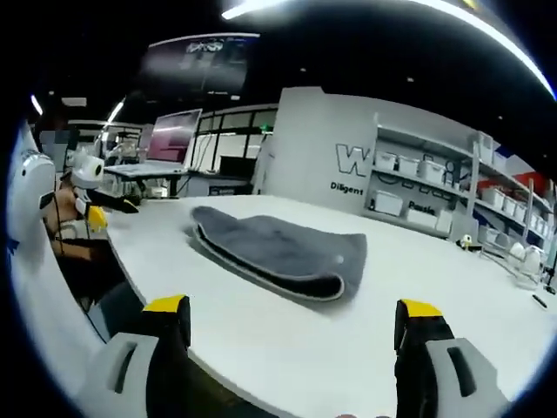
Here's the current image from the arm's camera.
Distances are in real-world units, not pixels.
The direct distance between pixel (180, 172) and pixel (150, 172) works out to 131 mm.
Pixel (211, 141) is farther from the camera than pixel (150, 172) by 4119 mm.
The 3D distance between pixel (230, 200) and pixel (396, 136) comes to 2356 mm.
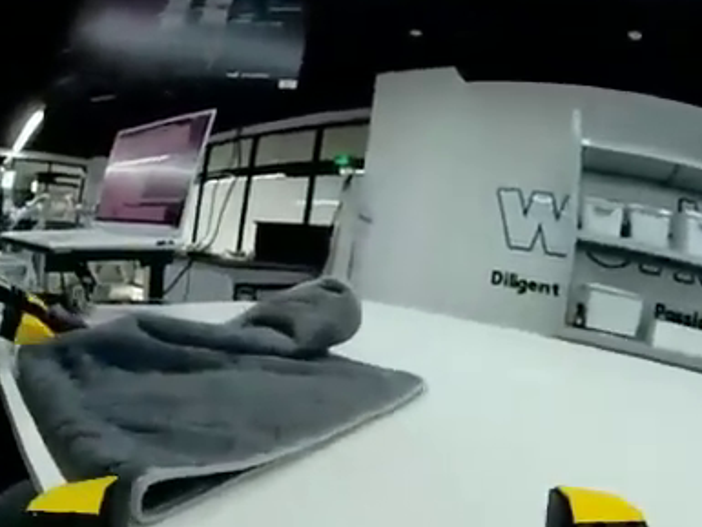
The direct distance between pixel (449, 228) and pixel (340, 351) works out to 2538 mm.
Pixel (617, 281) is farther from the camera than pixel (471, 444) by 1987 mm.
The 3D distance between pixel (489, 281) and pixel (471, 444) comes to 2658 mm.
